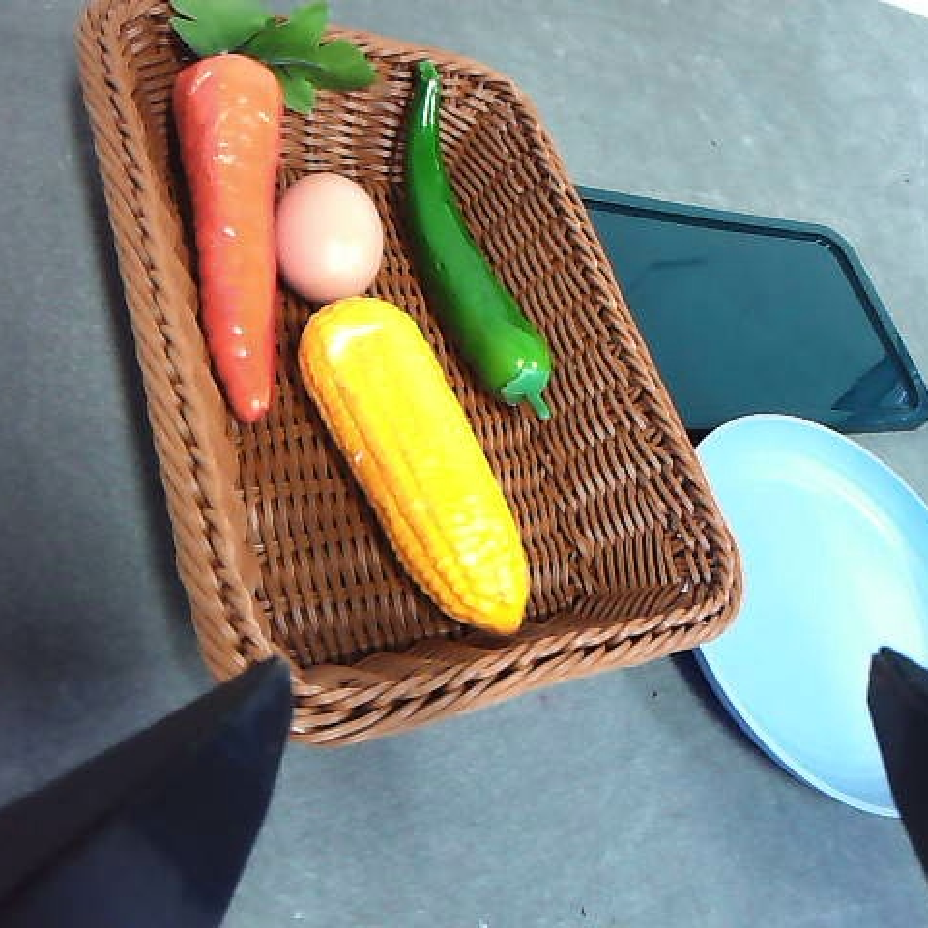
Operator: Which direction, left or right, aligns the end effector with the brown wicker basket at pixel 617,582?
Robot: Right.
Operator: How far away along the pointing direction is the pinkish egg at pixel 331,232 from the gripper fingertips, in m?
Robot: 0.250 m.
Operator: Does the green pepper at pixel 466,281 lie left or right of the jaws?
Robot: Left.
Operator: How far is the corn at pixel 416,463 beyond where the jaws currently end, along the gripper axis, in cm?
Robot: 17.9 cm.
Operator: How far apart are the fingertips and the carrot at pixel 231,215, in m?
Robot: 0.268 m.
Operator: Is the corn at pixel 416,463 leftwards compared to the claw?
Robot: Yes.
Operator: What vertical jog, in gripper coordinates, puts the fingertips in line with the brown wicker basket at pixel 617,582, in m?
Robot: 0.100 m down.
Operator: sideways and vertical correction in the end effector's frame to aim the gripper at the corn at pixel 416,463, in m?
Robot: 0.059 m left, 0.034 m down.
